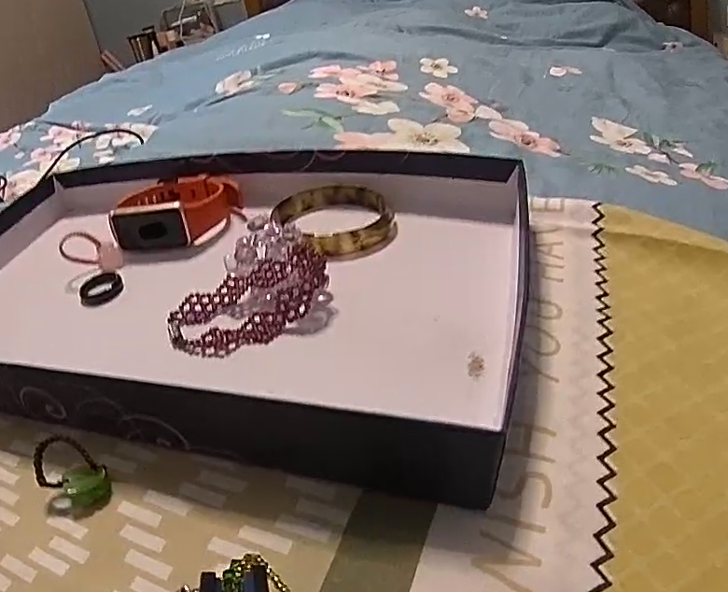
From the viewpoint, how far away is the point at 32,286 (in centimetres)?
28.2

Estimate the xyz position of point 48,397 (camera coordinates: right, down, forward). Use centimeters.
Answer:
(-11.0, 3.2, 17.8)

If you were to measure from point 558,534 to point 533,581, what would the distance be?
0.055ft

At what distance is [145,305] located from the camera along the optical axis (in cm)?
24.9

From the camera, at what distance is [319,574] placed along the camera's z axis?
13.7 cm

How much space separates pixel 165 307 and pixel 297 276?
0.066m

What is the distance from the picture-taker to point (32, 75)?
2268 mm

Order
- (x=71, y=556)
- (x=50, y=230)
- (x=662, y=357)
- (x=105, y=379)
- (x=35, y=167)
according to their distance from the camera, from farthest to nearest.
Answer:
(x=35, y=167) → (x=50, y=230) → (x=662, y=357) → (x=105, y=379) → (x=71, y=556)

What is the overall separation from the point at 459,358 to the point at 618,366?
0.062 meters

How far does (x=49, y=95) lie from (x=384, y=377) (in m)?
2.835

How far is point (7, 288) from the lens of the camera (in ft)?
0.936

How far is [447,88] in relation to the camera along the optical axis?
31.16 inches

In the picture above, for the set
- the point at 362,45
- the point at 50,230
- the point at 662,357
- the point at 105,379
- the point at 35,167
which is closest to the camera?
the point at 105,379

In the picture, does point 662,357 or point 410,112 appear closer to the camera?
point 662,357

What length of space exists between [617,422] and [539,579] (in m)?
0.068

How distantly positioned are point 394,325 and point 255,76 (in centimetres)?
77.5

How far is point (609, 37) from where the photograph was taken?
4.597 ft

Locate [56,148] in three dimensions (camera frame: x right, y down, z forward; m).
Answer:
(-0.525, -0.296, 0.912)

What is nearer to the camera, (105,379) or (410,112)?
(105,379)

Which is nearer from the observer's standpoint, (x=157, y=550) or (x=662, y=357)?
(x=157, y=550)

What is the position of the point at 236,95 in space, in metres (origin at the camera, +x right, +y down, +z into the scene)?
(-0.154, -0.277, 0.733)

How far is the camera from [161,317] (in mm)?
240

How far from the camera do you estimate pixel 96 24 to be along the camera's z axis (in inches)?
101.46
